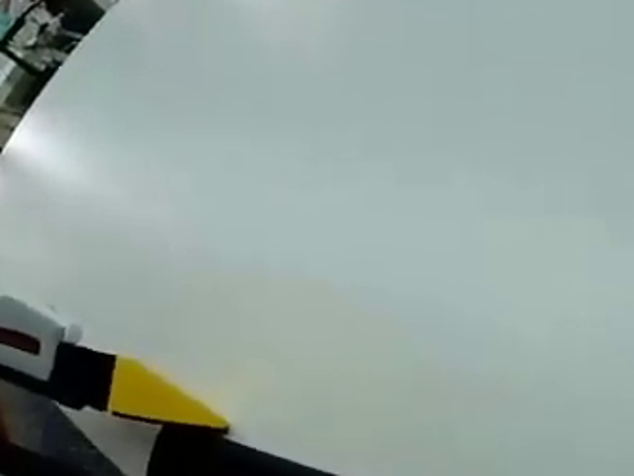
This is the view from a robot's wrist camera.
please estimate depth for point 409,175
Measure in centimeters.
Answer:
17.0 cm
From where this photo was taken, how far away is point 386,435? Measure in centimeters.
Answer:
12.1 cm
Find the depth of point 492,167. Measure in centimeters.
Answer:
15.5 cm
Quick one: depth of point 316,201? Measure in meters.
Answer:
0.183 m
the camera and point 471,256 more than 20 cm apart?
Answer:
no
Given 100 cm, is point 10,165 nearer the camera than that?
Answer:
yes
